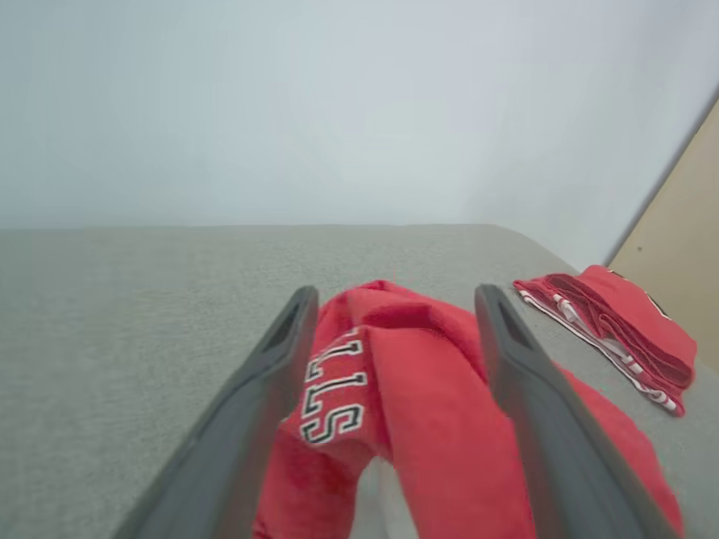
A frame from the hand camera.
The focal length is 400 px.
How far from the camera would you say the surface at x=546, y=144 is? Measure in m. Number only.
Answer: 0.773
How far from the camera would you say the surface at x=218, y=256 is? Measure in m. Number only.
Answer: 0.333
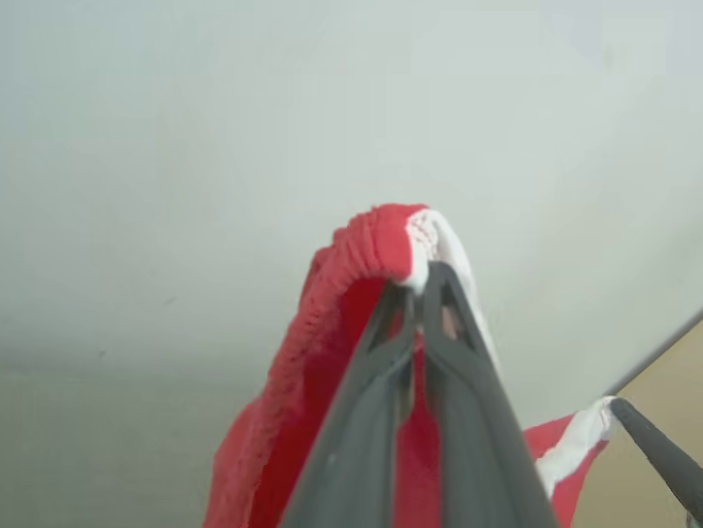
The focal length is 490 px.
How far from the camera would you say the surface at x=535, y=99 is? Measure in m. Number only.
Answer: 0.559
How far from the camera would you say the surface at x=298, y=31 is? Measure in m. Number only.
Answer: 0.422
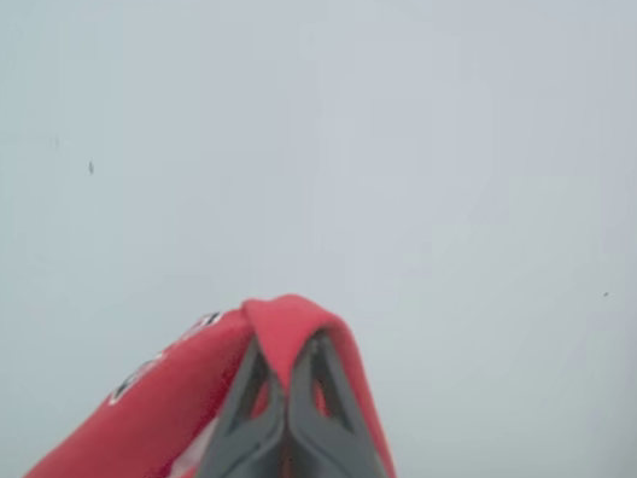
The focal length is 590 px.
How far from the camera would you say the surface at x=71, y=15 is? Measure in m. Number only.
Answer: 0.467
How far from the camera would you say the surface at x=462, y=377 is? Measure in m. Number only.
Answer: 0.645
